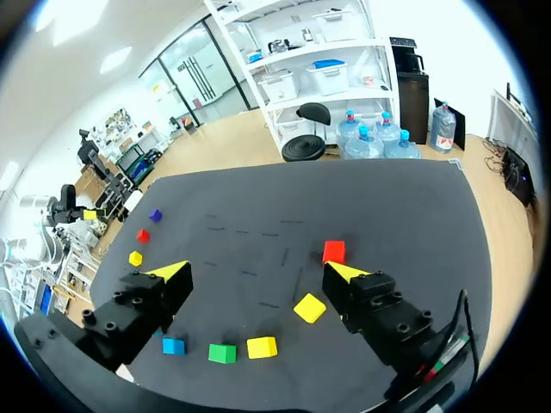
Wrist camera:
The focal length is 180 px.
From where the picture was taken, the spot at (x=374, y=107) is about 46 inches away.
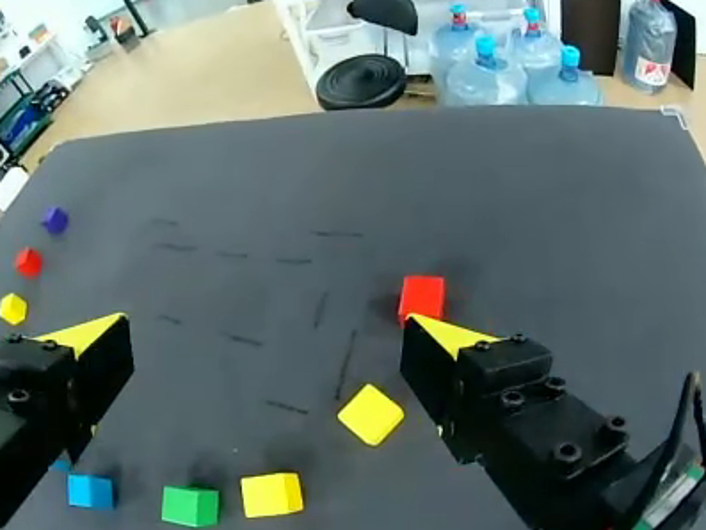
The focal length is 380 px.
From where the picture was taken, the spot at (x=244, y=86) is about 77 inches away.
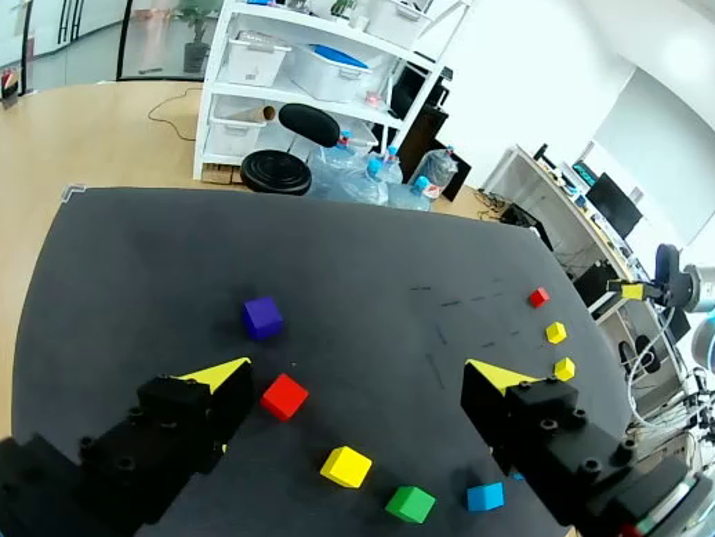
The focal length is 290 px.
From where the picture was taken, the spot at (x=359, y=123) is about 67 inches away.
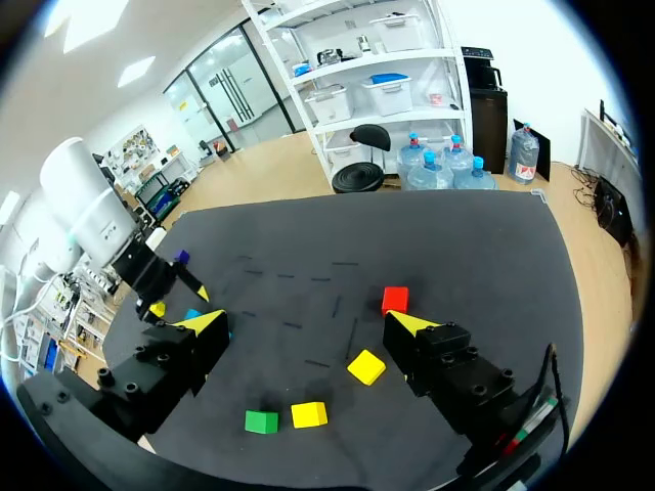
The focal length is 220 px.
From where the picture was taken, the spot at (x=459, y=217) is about 12 inches away.
